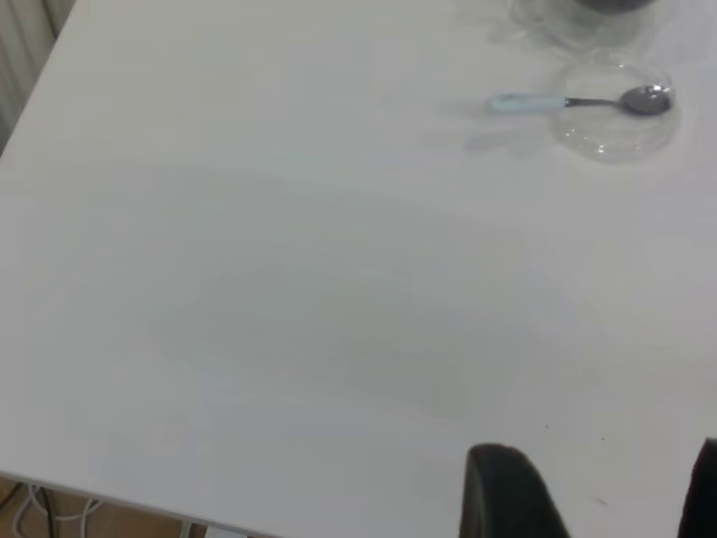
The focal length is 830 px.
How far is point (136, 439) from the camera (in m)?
0.49
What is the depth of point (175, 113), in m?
0.59
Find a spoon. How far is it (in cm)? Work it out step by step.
Location: (645, 99)
Opposite edges: (489, 101), (671, 101)
Apparent size = 671 - 489 = 182 px
Actual size ≈ 12.3 cm
Distance = focal length · actual size / apparent size = 830 · 12.3 / 182 = 56.1 cm
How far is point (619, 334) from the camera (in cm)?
50.7
